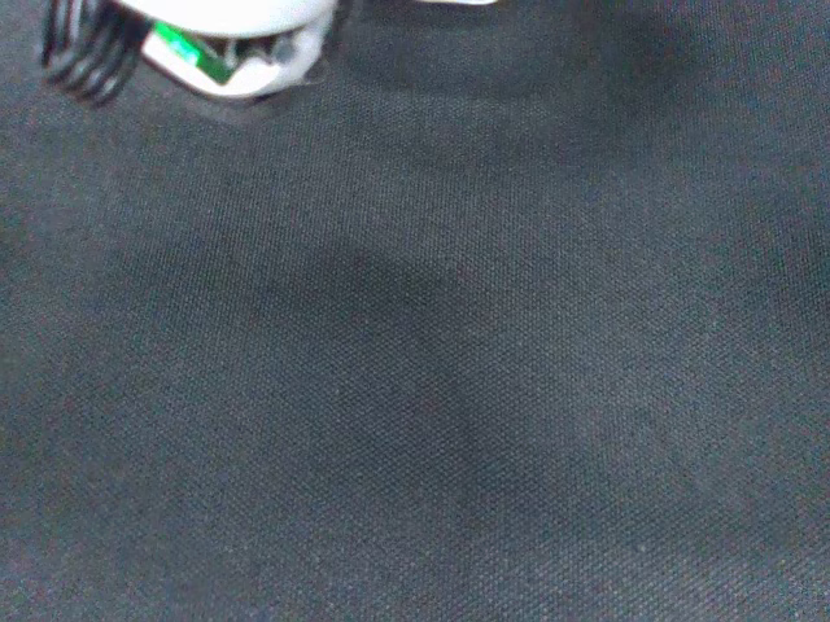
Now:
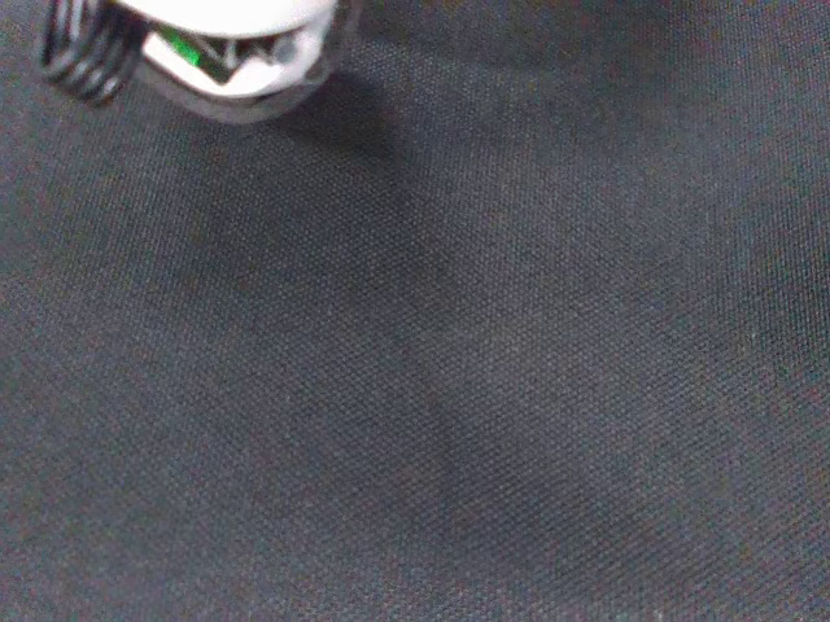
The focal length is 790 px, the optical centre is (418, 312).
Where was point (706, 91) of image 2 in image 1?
[670, 122]
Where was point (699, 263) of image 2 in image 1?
[668, 266]
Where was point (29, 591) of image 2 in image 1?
[144, 549]
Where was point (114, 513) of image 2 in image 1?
[207, 486]
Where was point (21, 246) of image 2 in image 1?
[118, 280]
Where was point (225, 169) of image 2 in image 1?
[276, 209]
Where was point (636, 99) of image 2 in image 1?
[611, 132]
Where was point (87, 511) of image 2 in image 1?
[186, 485]
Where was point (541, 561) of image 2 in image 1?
[546, 510]
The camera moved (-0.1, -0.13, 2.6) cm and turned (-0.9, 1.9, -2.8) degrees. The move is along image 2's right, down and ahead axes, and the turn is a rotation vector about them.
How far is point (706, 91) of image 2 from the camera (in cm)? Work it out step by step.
In image 1: (670, 122)
Lens distortion: small
Without the rotation = (670, 122) rotated by (0.9, -1.9, 2.8) degrees = (652, 123)
Parallax in x = 652 − 706 = -54 px
Pixels from centre = 652 − 418 = 234 px
Depth = (focal length × move right − pixels from centre × move ahead) / parallax = (790 × (-0.1) − 234 × 2.6) / (-54) = (-79 − 608.4) / (-54) = -687.4 / (-54) = 12.7 cm
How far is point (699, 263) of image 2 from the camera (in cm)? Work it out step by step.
In image 1: (668, 266)
Lens distortion: small
Without the rotation = (668, 266) rotated by (0.9, -1.9, 2.8) degrees = (642, 266)
Parallax in x = 642 − 699 = -57 px
Pixels from centre = 642 − 418 = 224 px
Depth = (focal length × move right − pixels from centre × move ahead) / parallax = (790 × (-0.1) − 224 × 2.6) / (-57) = (-79 − 582.4) / (-57) = -661.4 / (-57) = 11.6 cm
